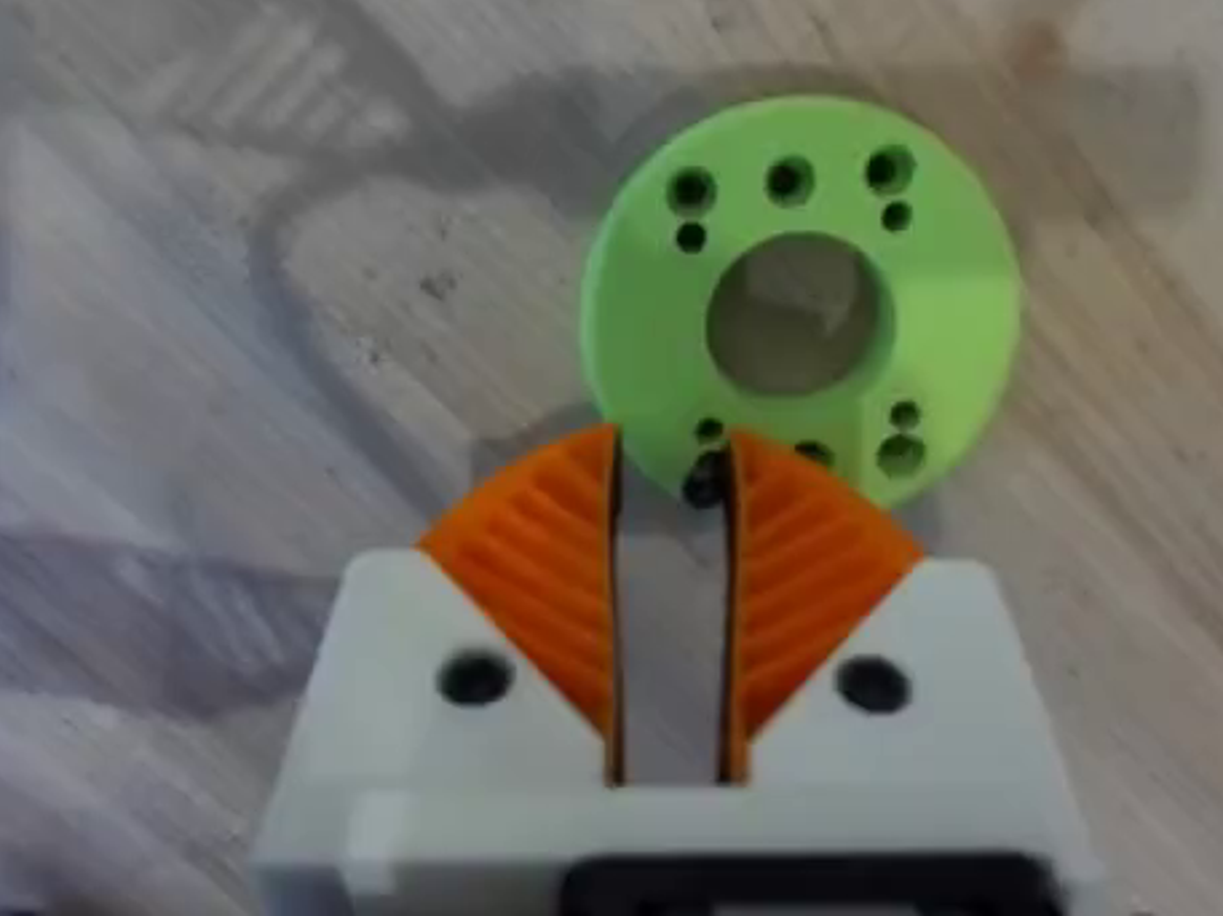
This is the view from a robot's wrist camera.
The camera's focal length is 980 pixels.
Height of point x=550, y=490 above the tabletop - 7.7 centimetres
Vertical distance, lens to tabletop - 21.6 centimetres
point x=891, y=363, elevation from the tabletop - 1.7 centimetres
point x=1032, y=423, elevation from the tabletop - 0.0 centimetres
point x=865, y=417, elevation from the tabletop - 1.7 centimetres
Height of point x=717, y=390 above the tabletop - 1.6 centimetres
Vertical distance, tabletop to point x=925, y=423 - 1.7 centimetres
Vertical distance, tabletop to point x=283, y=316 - 0.0 centimetres
